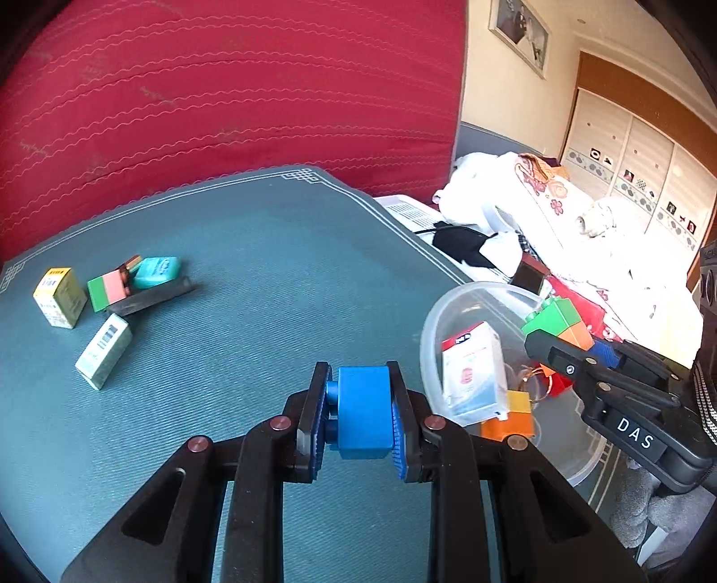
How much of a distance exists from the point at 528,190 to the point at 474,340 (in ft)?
3.627

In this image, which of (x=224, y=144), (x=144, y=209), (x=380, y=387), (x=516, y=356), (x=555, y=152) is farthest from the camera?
(x=555, y=152)

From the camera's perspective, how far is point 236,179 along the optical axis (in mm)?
472

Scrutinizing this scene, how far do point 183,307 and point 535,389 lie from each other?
0.357 meters

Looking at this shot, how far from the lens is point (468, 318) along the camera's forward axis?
10.44 inches

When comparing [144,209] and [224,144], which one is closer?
[144,209]

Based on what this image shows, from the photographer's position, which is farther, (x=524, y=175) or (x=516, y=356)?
(x=524, y=175)

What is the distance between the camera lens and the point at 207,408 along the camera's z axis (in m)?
0.174

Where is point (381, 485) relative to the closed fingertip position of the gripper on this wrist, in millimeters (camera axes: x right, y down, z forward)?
(19, 90, 26)

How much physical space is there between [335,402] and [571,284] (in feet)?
3.946

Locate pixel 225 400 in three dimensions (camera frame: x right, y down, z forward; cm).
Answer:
(-9.6, 7.4, 18.2)

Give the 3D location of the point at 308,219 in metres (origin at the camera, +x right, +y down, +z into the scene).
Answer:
(-0.066, -0.117, 0.384)

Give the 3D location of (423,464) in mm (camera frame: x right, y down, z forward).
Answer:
(19, 45, 65)

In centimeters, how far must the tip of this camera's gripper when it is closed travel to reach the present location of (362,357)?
10.3

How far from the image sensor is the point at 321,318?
0.255 m

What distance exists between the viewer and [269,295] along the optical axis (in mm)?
266

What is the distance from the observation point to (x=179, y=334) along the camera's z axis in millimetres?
213

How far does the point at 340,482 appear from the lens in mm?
155

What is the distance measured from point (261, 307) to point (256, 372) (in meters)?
0.071

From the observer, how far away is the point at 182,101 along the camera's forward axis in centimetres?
37.1

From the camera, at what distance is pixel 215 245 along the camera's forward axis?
310 millimetres

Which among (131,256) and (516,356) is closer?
(516,356)

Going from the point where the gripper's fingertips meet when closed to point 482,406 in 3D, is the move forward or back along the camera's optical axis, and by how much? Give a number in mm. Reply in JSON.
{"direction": "forward", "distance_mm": 32}

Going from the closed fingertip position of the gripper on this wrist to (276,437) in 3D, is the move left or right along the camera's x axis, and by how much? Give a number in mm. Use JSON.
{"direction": "left", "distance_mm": 22}

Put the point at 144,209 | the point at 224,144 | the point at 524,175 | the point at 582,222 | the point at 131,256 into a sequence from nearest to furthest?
1. the point at 131,256
2. the point at 144,209
3. the point at 224,144
4. the point at 582,222
5. the point at 524,175

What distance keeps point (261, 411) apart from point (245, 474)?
14.0cm

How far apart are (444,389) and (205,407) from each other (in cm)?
18.4
